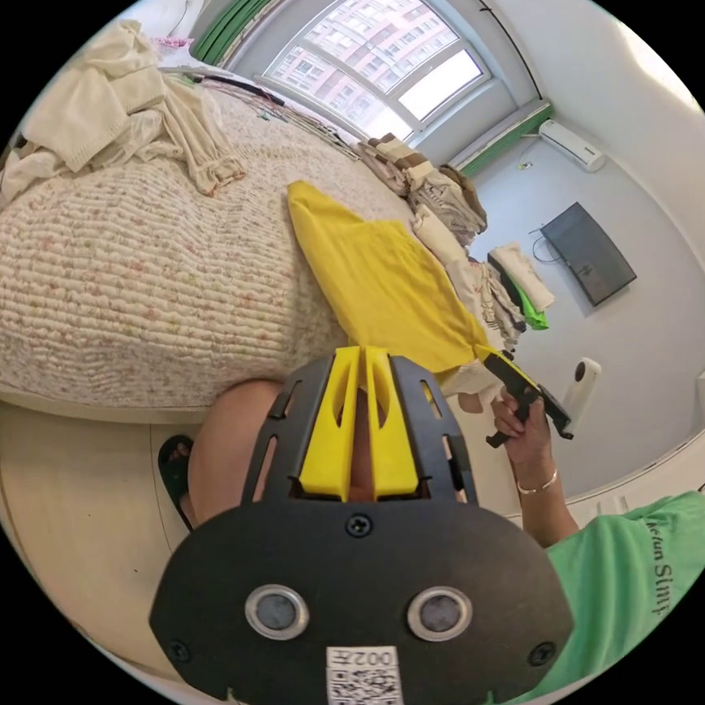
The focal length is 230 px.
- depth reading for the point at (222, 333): 20.4 centimeters
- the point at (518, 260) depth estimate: 75.6 centimeters
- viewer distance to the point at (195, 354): 19.3 centimeters
